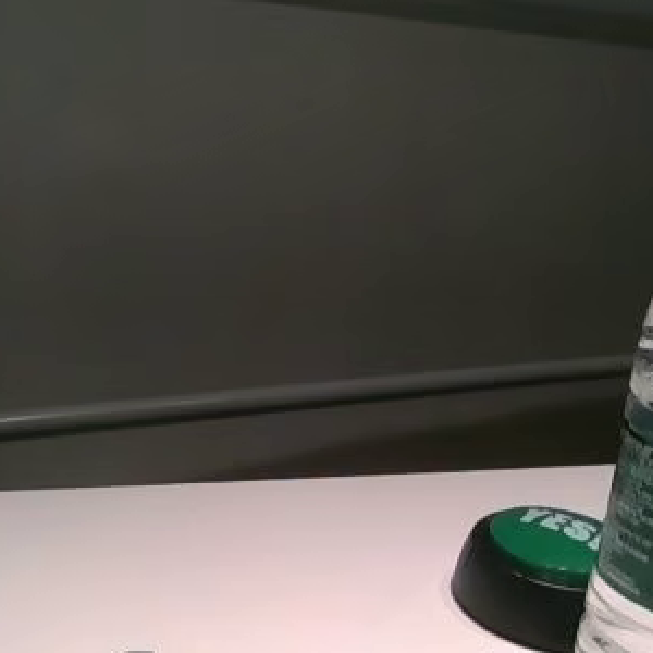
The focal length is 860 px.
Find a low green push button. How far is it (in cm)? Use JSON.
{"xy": [525, 569], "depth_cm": 36.3}
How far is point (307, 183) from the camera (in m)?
0.938
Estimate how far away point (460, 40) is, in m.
0.938
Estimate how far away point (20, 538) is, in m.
0.431
